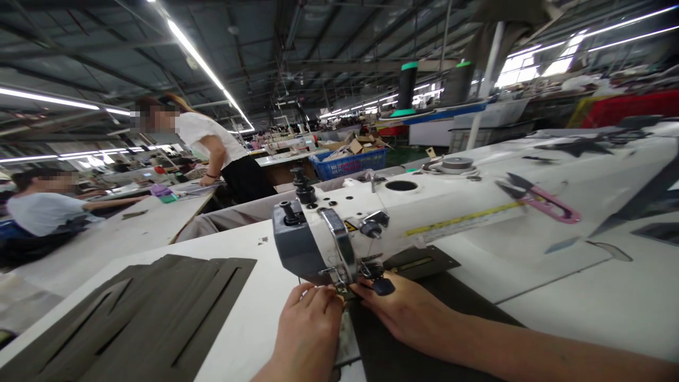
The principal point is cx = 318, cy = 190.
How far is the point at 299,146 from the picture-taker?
1843 millimetres

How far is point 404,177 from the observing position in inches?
7.57

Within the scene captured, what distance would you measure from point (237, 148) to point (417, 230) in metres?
1.145

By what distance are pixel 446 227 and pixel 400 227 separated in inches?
2.14

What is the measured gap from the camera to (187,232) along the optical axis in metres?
0.696

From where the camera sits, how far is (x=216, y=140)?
3.200 ft

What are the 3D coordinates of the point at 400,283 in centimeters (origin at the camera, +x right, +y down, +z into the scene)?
(11.0, 16.5, 22.2)

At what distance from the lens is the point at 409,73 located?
0.362m

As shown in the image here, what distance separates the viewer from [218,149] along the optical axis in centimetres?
100.8

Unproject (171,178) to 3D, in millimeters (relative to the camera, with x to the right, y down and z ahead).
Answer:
(-1545, -181, 1740)

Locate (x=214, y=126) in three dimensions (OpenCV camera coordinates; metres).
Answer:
(-0.620, -0.510, 0.984)

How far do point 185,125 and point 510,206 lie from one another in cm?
130.8

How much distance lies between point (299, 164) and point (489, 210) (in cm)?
191.3

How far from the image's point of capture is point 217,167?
108.2cm

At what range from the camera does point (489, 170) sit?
169 millimetres

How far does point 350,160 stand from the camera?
1383mm

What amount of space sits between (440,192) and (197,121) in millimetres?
1194
